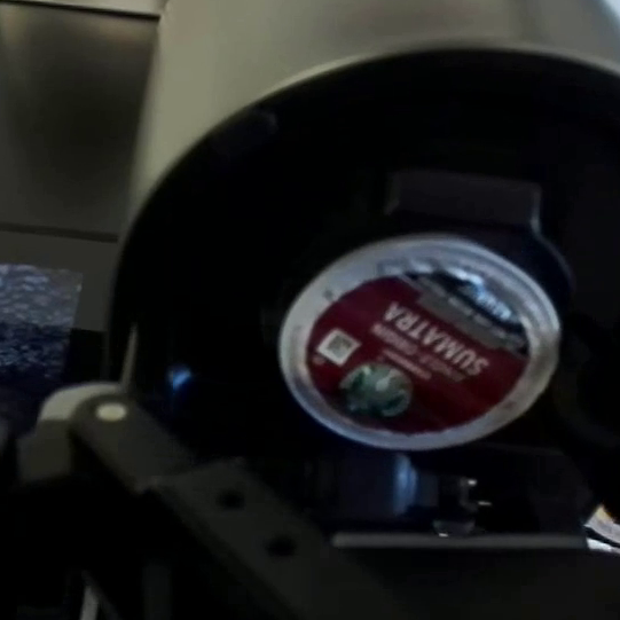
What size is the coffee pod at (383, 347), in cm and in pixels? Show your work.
Actual size ≈ 5.0 cm
Endpoints: (279, 362), (559, 322)
Size in the image = √((559 − 279)² + (362 − 322)²) = 283 px
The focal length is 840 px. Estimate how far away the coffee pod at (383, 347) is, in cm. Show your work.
Distance = focal length × actual size / size in the image = 840 × 5.0 / 283 = 14.8 cm
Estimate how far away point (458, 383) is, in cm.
15.6
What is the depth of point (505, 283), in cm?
14.4
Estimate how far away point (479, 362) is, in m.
0.15
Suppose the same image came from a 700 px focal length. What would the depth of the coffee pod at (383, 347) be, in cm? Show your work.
Distance = focal length × actual size / size in the image = 700 × 5.0 / 283 = 12.4 cm
